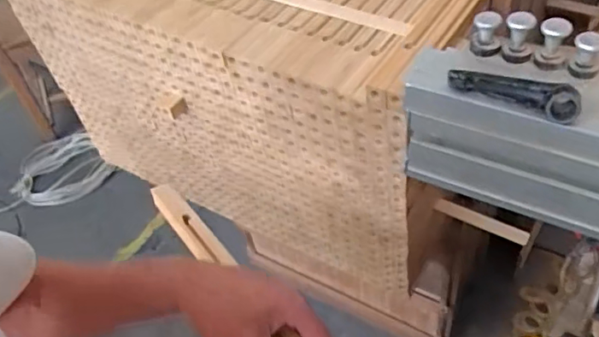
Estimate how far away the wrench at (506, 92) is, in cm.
37.3
